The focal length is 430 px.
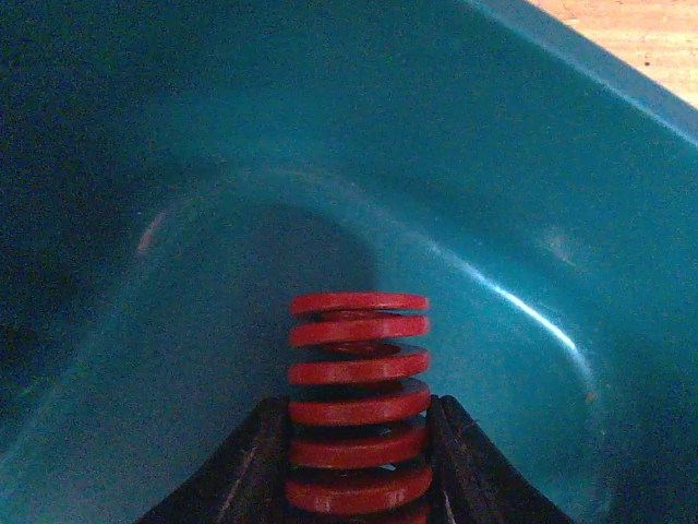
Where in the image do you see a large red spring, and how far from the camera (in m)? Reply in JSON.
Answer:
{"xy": [358, 399], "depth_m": 0.083}

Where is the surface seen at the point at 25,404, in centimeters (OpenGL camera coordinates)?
(-7.6, -3.1, -9.6)

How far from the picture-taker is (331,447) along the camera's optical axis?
76 millimetres

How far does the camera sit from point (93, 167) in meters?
0.085

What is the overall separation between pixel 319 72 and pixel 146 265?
63mm

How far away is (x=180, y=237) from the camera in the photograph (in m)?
0.106

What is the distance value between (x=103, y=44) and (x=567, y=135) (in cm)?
7.6

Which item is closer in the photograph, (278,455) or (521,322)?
(278,455)

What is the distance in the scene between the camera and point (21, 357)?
9.4 cm

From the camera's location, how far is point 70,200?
8.5 cm

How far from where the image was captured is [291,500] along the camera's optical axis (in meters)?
0.077

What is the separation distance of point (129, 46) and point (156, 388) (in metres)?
0.073

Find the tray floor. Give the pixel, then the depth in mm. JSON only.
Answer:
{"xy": [436, 317], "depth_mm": 111}

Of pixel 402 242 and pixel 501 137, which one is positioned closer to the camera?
pixel 501 137

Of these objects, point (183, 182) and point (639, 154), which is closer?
point (639, 154)

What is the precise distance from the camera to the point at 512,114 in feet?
0.223

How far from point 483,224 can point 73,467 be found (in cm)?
11.1

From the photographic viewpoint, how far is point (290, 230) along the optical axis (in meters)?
0.110

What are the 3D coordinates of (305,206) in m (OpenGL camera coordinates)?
(-0.013, 0.016, -0.110)
